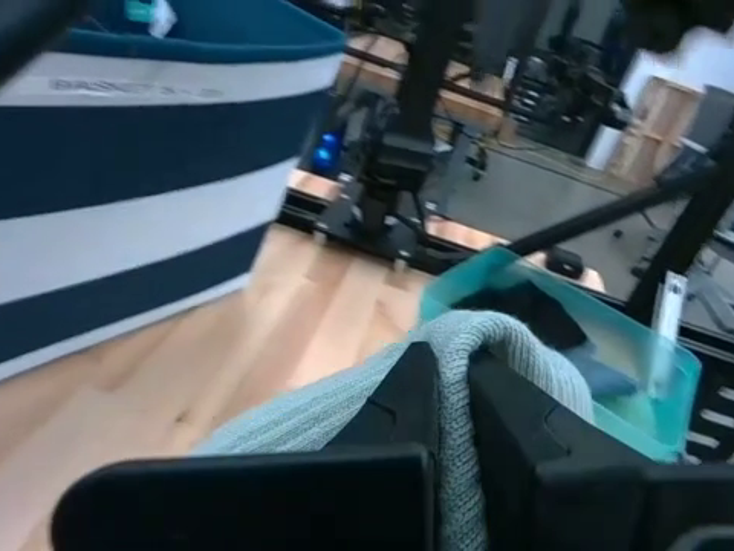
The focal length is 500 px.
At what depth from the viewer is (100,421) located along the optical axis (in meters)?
0.350

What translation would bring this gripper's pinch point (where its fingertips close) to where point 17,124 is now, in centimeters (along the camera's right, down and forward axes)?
(-17.4, -8.7, 12.4)

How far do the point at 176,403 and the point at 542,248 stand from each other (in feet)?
1.437

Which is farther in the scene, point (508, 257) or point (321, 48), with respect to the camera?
point (508, 257)

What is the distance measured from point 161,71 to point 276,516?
10.70 inches

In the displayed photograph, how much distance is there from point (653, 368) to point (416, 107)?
38.7 cm

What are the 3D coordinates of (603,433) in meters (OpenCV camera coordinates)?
(0.031, 0.021, 0.063)

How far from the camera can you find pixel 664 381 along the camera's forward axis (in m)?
0.503

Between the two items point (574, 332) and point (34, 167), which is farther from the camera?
point (574, 332)

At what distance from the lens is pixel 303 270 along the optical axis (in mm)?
571

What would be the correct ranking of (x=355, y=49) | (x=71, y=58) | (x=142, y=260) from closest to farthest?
(x=71, y=58), (x=142, y=260), (x=355, y=49)

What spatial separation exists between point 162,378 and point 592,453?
0.387 m

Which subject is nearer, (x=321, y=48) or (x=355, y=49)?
(x=321, y=48)

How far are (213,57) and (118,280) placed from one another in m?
0.178

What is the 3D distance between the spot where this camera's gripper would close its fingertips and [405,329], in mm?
417

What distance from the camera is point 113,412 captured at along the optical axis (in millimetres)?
359

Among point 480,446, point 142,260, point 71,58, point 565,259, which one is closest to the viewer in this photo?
point 480,446

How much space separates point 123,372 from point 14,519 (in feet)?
0.391

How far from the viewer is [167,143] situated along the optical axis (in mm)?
303

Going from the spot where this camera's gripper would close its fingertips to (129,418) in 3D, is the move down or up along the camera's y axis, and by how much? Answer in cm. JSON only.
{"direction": "down", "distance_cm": 7.9}

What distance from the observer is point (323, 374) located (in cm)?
43.9

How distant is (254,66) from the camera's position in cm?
30.9

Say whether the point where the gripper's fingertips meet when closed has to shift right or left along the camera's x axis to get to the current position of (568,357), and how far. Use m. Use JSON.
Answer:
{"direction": "right", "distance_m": 0.190}

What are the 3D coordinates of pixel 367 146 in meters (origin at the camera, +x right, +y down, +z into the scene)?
(0.003, -0.153, 0.591)

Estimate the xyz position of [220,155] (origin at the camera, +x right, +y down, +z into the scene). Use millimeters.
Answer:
(-99, -82, 349)

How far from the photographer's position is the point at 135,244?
1.145 feet

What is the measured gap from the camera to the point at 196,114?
30.2 centimetres
